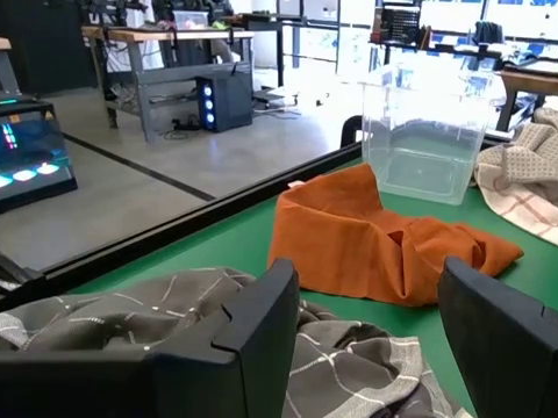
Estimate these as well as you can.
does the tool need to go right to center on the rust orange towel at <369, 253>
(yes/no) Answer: Yes.
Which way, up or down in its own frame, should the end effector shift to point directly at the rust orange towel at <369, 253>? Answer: It's down in the gripper's frame.
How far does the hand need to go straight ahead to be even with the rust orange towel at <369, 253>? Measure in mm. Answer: 211 mm from the fingertips.
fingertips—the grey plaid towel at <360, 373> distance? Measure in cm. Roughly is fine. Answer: It's 14 cm.
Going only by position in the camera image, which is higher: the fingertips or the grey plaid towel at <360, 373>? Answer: The fingertips are higher in the camera image.
